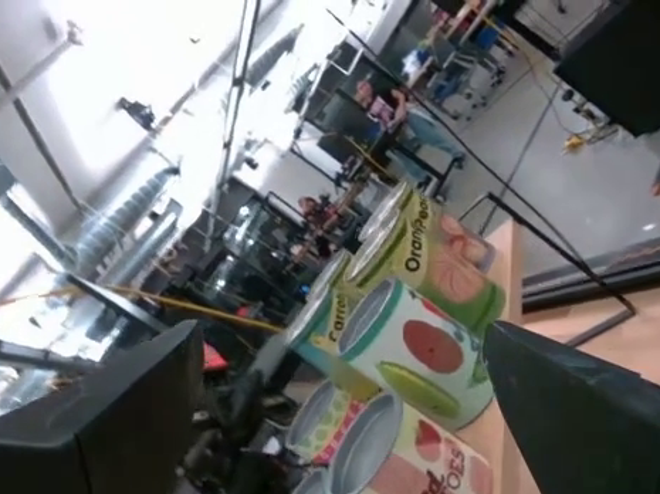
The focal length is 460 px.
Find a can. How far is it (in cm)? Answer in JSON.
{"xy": [403, 467], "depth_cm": 21.1}
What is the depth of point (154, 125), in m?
4.213
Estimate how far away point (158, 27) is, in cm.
345.9
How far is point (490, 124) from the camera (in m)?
4.543
